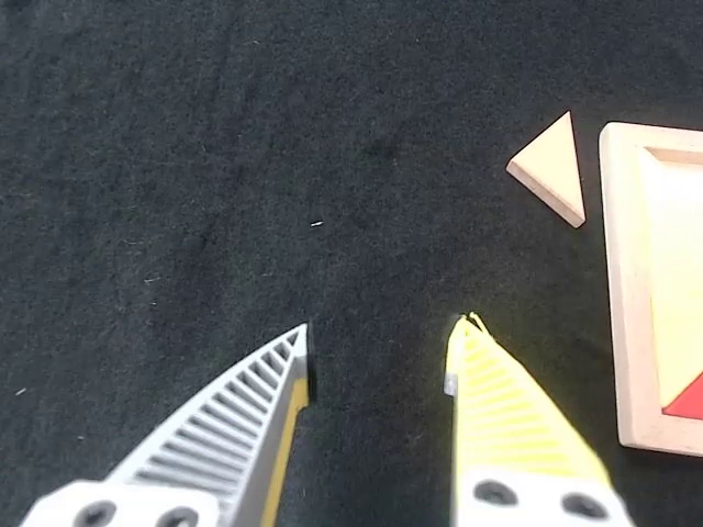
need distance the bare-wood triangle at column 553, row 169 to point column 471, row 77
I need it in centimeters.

approx 5.4 cm

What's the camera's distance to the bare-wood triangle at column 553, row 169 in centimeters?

Approximately 19.0 cm.

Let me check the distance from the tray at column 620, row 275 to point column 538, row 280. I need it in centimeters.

My estimate is 2.7 cm.

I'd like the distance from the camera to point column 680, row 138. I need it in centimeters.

19.4 cm from the camera.

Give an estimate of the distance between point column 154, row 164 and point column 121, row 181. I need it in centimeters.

1.4 cm or so.

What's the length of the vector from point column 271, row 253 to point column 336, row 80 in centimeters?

Around 8.1 cm, point to point.

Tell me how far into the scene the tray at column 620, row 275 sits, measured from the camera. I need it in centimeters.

Around 17.5 cm.

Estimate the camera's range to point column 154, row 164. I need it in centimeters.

Depth: 19.9 cm.

